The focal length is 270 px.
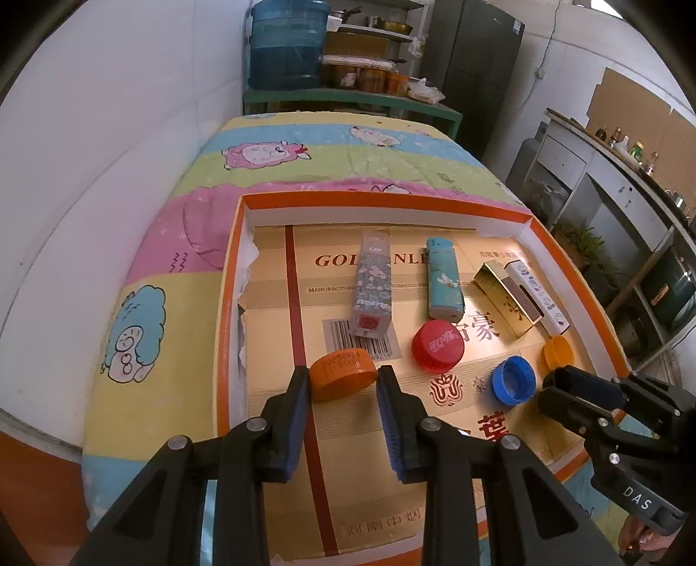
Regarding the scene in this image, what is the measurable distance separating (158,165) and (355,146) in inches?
10.65

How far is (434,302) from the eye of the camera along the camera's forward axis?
157 mm

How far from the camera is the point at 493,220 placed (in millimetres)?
233

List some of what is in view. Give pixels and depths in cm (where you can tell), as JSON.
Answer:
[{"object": "orange bottle cap", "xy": [342, 373], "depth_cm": 10.7}, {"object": "teal lighter", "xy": [444, 285], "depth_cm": 16.6}, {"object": "orange-rimmed cardboard tray", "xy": [383, 201], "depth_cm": 20.4}, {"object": "cartoon sheep cloth", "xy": [270, 157], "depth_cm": 29.8}, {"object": "blue water jug", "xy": [285, 46]}, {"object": "white wall", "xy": [109, 131]}]

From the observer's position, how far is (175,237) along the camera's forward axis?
0.19 metres

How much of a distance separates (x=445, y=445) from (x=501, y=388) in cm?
9.0

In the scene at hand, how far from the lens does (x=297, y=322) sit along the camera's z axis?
0.484 ft

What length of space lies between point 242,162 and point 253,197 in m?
0.16

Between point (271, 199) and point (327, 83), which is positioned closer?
point (271, 199)

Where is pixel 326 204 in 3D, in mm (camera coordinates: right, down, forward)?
(-13, -77, 197)

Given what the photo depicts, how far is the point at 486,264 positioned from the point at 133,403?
252 mm

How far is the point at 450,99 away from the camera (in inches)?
54.39

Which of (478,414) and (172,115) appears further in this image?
(172,115)

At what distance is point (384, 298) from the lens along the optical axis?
0.457 ft

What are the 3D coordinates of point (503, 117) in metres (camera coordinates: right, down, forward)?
(1.294, -1.514, 1.477)

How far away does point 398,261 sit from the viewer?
196 mm

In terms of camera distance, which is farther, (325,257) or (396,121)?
(396,121)

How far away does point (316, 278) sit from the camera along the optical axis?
0.17m
